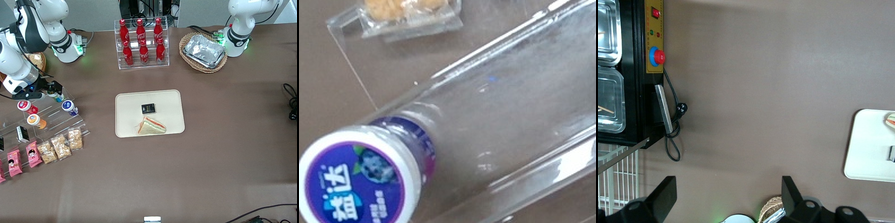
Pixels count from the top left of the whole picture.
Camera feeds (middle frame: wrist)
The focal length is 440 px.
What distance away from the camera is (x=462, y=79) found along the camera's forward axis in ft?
1.168

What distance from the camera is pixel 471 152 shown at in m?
0.359

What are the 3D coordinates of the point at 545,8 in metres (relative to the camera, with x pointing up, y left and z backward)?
(0.079, -0.077, -0.343)

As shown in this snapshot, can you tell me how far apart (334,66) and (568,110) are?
19.4cm

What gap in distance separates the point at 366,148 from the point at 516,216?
0.285 feet

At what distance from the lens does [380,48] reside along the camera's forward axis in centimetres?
36.6

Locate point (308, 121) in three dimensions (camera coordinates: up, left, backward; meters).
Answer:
(-0.010, 0.115, -0.380)

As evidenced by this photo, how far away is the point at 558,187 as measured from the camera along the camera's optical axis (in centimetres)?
22.2

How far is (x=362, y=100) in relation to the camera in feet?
1.219

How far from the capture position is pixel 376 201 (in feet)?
0.647

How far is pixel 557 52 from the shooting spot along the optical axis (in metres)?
0.343

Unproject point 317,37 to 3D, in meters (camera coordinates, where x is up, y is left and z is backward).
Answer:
(0.058, 0.104, -0.374)

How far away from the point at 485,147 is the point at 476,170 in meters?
0.020

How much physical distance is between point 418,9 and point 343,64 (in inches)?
3.90

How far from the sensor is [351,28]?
369 millimetres

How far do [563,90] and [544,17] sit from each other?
5.8 centimetres

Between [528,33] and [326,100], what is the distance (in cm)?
17.4

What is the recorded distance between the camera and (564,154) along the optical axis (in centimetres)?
33.4
